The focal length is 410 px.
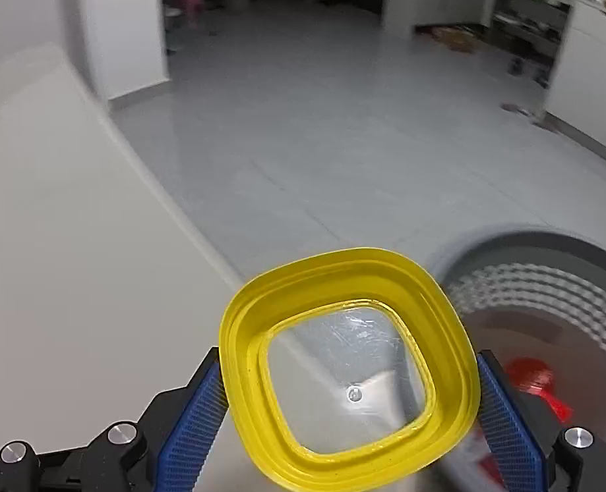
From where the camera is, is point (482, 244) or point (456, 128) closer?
point (482, 244)

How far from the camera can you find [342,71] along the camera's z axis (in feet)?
7.998

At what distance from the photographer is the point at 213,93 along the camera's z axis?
2171mm

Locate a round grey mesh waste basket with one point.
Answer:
(548, 284)

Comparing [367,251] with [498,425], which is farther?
[367,251]

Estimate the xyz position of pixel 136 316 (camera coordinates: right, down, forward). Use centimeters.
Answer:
(-9.7, 4.0, 21.8)

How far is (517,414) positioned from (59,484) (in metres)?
0.100

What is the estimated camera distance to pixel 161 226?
272 millimetres

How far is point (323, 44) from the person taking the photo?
2876 millimetres

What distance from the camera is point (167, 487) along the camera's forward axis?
66mm

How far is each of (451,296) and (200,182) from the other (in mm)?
1404

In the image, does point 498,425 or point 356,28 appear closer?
point 498,425

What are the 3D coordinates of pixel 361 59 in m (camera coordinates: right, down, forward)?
(0.384, -1.326, 2.636)

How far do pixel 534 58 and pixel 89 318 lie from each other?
158.08 inches

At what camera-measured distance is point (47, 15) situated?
5.505 feet

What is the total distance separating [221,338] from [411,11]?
362.2cm

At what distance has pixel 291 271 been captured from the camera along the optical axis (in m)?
0.127

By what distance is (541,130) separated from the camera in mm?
2017
